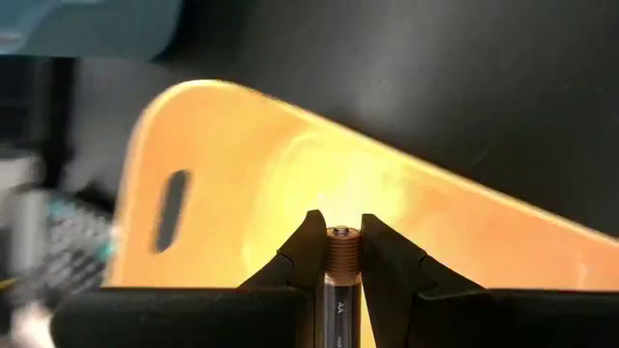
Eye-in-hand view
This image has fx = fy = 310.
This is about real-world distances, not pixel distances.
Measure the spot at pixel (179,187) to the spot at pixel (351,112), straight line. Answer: I'd say 193 millimeters.
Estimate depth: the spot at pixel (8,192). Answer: Depth: 355 millimeters.
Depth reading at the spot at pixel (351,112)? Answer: Its depth is about 243 millimeters.
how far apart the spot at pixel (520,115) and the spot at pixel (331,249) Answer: About 181 millimeters.
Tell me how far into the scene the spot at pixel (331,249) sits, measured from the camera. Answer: It's about 94 millimeters away.
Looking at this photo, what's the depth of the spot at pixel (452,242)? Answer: Roughly 226 millimeters.
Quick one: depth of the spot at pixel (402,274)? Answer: I'd estimate 65 millimeters.
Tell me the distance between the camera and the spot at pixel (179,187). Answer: Depth: 320 millimeters.
